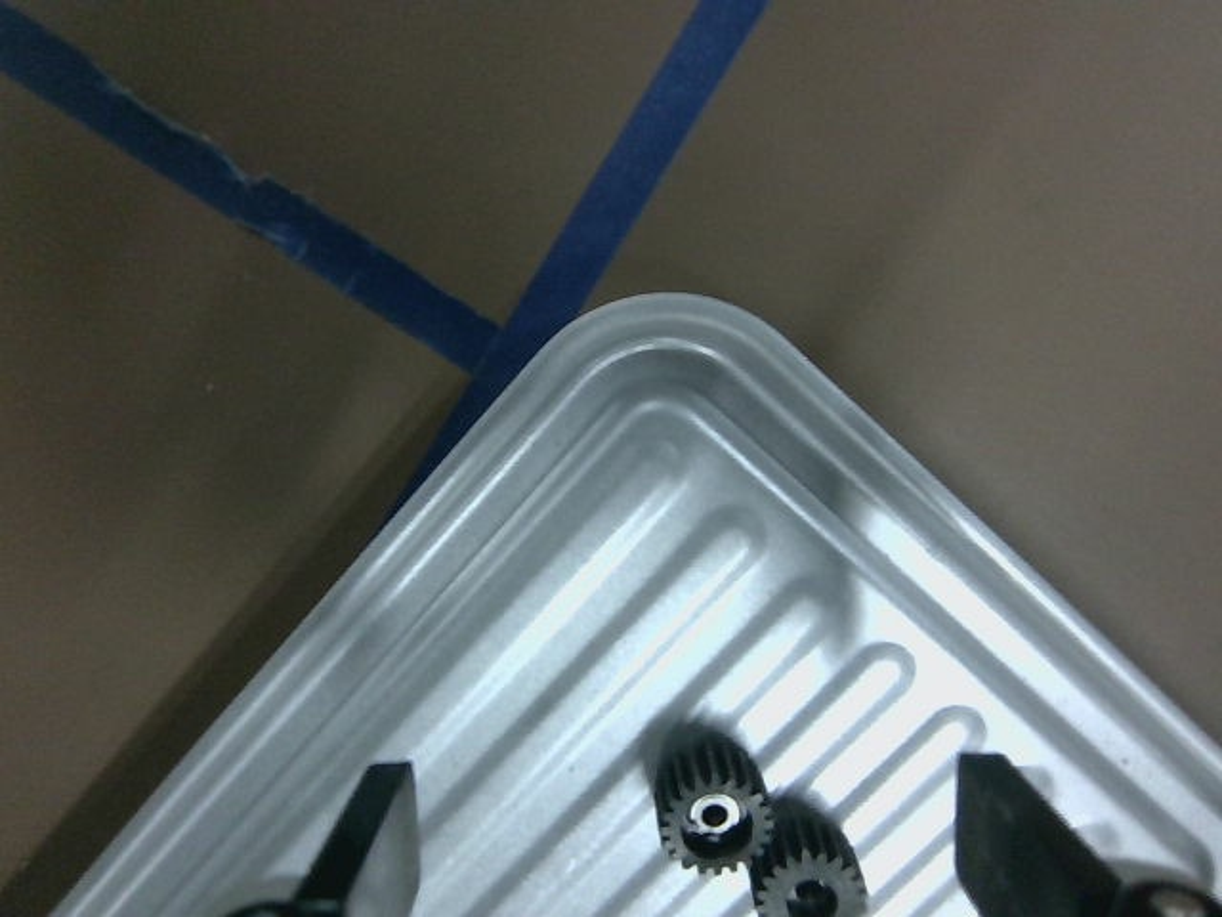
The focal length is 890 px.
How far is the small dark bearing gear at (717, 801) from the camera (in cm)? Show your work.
Physical size: about 2.0 cm
Opposite edges: (658, 815), (764, 791)
Size in pixels = sqrt((764 - 658)^2 + (815 - 791)^2) = 109 px
Depth = focal length * physical size / size in pixels = 890 * 2.0 / 109 = 16.3 cm
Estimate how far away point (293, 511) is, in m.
0.16
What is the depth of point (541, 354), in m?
0.14
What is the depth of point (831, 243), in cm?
15.6
